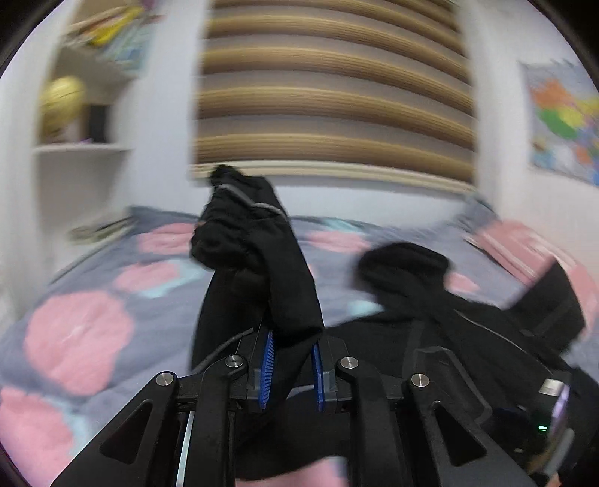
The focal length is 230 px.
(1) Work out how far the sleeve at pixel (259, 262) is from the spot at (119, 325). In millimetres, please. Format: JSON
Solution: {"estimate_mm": 431}
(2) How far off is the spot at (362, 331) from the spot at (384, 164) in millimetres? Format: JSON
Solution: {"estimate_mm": 750}
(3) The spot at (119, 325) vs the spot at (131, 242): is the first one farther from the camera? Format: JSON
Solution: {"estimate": false}
